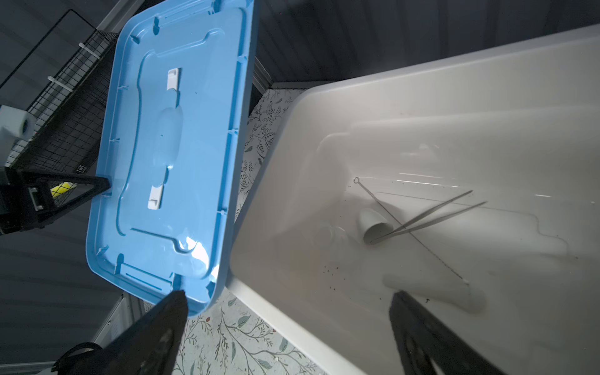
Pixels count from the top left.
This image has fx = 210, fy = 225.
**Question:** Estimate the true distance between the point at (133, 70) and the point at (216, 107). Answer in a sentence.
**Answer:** A straight line from the point at (133, 70) to the point at (216, 107) would be 193mm long.

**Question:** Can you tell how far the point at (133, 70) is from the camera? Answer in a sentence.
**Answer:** The photo places the point at (133, 70) at a depth of 303mm.

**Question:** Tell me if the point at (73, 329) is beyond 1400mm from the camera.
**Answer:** No.

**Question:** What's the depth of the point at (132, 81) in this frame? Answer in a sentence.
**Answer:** The range from the camera to the point at (132, 81) is 301mm.

